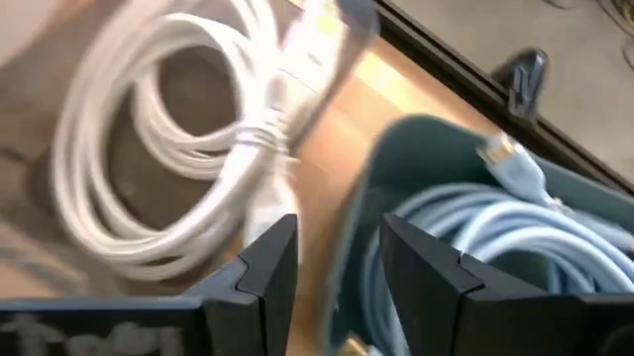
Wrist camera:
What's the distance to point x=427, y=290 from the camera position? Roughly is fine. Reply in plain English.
Point x=427, y=290 sits about 8 centimetres away.
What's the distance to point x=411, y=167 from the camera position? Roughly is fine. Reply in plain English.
Point x=411, y=167 sits about 19 centimetres away.
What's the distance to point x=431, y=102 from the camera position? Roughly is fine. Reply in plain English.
Point x=431, y=102 sits about 27 centimetres away.
